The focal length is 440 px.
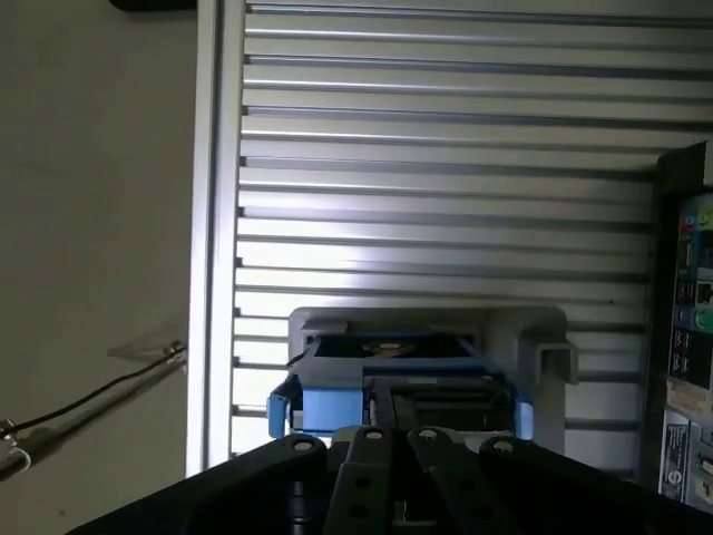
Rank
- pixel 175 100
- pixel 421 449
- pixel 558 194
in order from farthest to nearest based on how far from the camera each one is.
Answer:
1. pixel 175 100
2. pixel 558 194
3. pixel 421 449

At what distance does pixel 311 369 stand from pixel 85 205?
1184 millimetres

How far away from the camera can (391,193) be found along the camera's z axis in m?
0.34

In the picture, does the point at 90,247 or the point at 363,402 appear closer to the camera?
the point at 363,402

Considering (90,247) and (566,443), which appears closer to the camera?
(566,443)

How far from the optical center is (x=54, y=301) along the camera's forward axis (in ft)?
3.77

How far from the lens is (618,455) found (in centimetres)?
34.5

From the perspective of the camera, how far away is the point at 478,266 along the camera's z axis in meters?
0.34

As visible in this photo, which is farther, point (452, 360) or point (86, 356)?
point (86, 356)

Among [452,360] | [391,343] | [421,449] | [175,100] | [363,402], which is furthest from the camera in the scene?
[175,100]

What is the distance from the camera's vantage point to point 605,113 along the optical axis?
0.34m

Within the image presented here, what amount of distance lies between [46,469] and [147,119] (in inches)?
38.40

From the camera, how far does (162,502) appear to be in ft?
0.25

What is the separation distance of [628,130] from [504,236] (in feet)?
0.42

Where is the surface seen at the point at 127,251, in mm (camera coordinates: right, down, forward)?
(-609, -49, 1142)

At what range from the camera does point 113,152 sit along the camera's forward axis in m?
1.14

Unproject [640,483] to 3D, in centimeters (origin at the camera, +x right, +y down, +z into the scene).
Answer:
(21.8, 16.5, 33.4)

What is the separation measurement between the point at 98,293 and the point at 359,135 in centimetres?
107.2

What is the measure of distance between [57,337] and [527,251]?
125.3 centimetres

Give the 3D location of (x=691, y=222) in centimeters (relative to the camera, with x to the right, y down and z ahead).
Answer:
(23.5, -3.4, 30.5)

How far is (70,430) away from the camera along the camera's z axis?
50.2 cm

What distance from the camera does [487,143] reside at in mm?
339

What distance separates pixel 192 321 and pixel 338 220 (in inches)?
5.60
